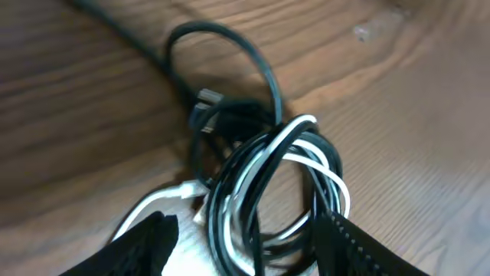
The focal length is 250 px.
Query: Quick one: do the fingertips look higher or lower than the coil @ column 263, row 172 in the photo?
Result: In the photo, the fingertips appear lower than the coil @ column 263, row 172.
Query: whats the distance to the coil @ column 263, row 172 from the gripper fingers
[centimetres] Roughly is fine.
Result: The coil @ column 263, row 172 is 4 cm away.
